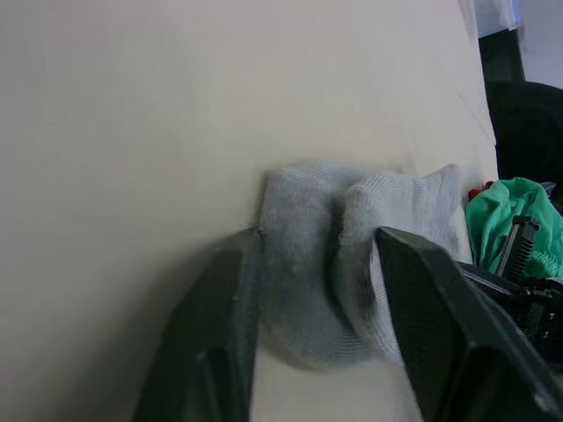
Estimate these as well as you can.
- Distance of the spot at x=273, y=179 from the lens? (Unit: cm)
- 10.3 centimetres.
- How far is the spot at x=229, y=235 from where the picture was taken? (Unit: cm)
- 10.1 centimetres.
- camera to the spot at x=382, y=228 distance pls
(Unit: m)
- 0.095 metres.
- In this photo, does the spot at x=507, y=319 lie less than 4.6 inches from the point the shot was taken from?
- Yep.
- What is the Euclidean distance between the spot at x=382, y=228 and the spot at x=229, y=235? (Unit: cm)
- 4.3 centimetres.
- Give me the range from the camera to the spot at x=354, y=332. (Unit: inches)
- 4.1 inches.
